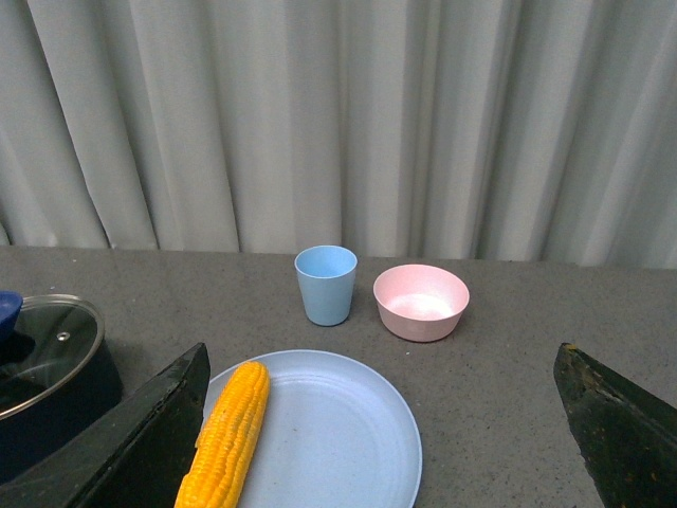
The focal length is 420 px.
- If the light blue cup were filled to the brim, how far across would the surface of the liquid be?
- 73 mm.
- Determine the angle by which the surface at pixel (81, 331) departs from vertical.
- 52°.
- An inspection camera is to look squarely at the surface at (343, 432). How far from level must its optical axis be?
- 88°.
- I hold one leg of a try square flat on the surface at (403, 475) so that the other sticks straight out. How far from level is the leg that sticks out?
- 55°.
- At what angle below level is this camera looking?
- 30°.
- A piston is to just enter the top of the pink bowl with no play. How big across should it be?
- 109 mm.
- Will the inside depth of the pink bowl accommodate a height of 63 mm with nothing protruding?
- Nope.
